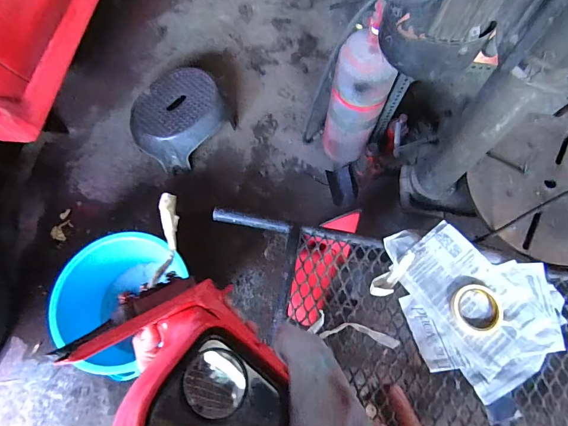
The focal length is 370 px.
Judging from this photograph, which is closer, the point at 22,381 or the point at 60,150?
the point at 22,381

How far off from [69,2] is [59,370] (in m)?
1.152

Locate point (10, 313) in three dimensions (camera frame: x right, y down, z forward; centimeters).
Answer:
(-96.3, 35.4, 132.3)

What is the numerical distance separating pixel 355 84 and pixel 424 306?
620 mm

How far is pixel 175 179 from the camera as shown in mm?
1453

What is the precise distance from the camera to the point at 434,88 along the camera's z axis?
1609 millimetres

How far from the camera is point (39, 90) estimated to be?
101.0cm

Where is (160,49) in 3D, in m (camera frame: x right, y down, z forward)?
(-0.598, -0.794, 1.761)

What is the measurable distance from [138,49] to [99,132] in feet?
1.650

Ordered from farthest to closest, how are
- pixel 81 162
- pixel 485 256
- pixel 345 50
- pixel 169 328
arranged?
pixel 81 162 → pixel 345 50 → pixel 485 256 → pixel 169 328

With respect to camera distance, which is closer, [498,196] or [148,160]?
[498,196]

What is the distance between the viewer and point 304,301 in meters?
0.784

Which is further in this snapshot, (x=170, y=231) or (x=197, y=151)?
(x=197, y=151)

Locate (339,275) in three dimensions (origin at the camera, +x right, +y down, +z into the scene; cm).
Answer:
(12.2, 13.7, 80.8)

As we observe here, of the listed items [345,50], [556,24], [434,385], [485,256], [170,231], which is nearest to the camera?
[170,231]

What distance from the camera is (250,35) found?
179.0cm

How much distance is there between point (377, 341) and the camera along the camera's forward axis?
2.495ft

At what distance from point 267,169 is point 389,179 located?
1.565ft

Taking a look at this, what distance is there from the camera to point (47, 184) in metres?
1.530

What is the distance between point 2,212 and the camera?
1.397 metres

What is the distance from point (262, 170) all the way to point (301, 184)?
0.171 m

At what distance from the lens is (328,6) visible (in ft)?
6.209

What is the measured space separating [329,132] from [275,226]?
623mm
